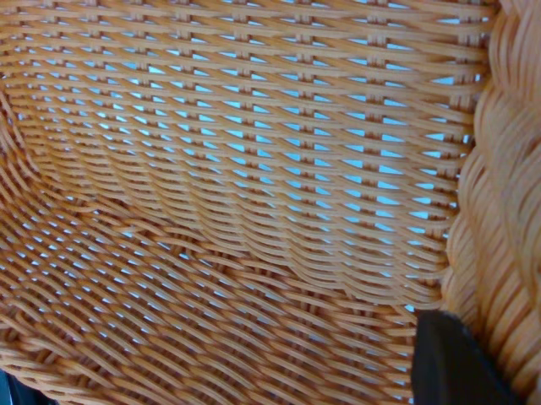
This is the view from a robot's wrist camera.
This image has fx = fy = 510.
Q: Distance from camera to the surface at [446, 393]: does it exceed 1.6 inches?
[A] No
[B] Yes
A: B
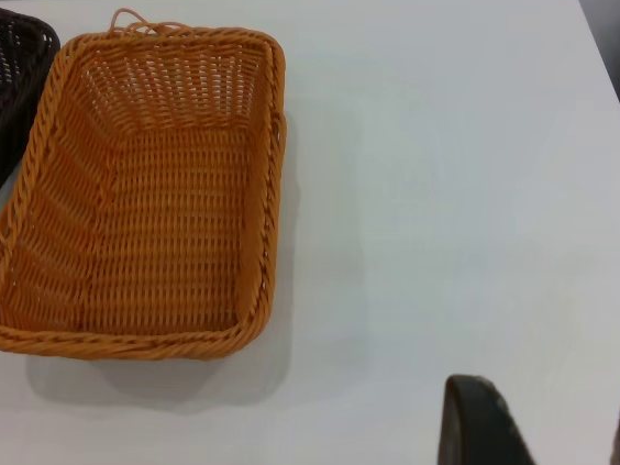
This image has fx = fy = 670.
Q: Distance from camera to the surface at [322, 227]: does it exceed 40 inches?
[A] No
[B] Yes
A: A
